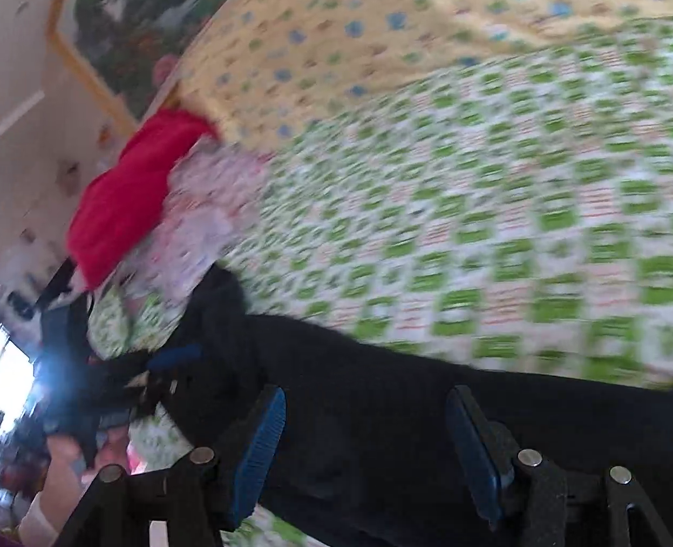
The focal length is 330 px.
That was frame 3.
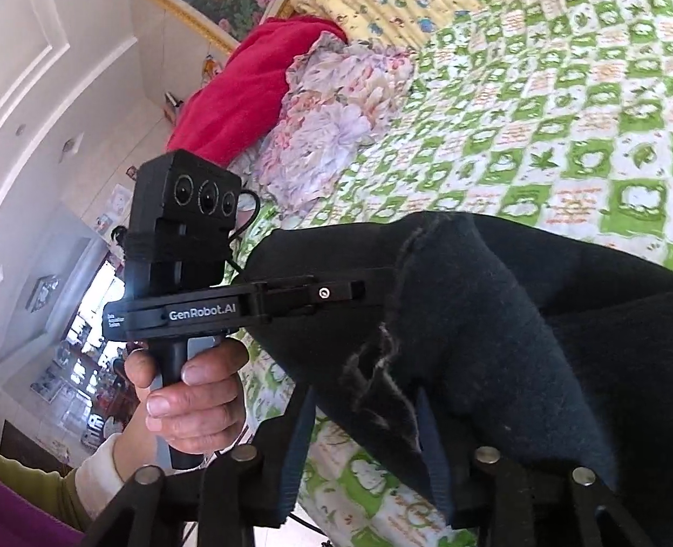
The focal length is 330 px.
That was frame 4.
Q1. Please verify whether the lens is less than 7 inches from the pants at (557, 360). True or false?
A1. true

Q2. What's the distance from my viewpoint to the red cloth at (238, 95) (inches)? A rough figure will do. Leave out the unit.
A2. 24

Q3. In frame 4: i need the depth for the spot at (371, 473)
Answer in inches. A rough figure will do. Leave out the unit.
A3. 6

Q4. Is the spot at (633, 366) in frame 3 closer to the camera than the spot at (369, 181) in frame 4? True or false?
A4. true

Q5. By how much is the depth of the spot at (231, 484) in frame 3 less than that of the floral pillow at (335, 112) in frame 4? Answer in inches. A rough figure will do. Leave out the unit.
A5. 21

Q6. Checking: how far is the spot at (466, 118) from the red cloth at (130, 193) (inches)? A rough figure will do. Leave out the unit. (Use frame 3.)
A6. 29

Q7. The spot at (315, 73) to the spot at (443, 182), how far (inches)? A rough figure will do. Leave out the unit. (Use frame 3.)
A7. 16

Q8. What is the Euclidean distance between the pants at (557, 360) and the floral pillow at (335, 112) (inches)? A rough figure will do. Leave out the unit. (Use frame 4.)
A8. 24

